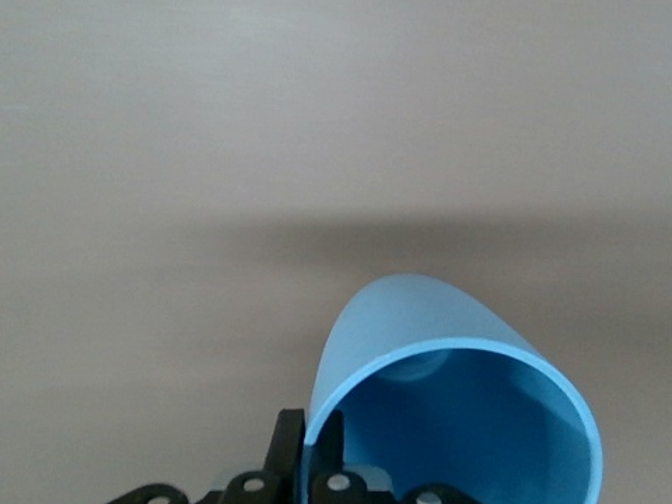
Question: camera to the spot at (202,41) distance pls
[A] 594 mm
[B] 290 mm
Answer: [B]

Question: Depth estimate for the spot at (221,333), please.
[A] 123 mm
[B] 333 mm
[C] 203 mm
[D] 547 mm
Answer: [B]

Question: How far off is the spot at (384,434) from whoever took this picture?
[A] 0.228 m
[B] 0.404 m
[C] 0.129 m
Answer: [A]

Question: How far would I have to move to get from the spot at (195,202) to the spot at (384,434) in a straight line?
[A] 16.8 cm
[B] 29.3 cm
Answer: [A]

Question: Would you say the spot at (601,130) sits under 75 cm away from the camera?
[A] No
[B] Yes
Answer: [B]

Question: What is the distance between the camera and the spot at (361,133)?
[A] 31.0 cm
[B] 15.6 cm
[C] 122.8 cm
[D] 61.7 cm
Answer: [A]

